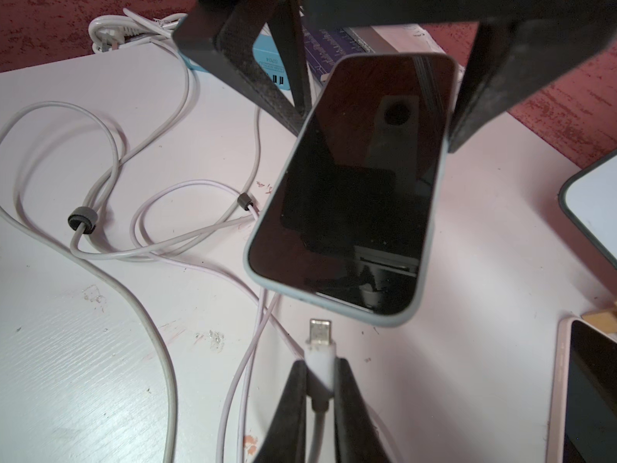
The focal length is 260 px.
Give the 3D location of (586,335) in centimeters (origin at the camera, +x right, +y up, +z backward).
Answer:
(27.4, -9.5, -24.7)

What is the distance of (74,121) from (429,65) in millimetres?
383

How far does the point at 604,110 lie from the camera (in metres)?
0.359

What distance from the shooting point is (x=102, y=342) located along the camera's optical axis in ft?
0.694

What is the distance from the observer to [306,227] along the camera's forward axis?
111mm

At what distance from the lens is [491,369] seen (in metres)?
0.233

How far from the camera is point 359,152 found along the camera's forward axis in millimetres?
124

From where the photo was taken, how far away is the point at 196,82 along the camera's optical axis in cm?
37.0

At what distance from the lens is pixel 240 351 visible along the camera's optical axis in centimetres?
21.8

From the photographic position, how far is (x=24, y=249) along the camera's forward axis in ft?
0.782

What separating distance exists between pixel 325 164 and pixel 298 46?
0.057 meters

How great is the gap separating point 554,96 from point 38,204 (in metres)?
0.690

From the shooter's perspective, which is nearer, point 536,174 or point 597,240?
point 597,240

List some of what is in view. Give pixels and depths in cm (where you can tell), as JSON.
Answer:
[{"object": "phone", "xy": [352, 192], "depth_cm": 11.4}, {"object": "charging cable", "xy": [321, 352]}, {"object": "desk", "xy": [51, 360], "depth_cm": 20.3}]

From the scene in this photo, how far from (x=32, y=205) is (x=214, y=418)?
25.5 centimetres

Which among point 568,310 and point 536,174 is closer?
point 568,310

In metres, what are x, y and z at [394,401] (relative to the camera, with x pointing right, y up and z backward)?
(0.071, -0.131, -0.213)

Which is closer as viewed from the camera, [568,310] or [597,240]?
[597,240]
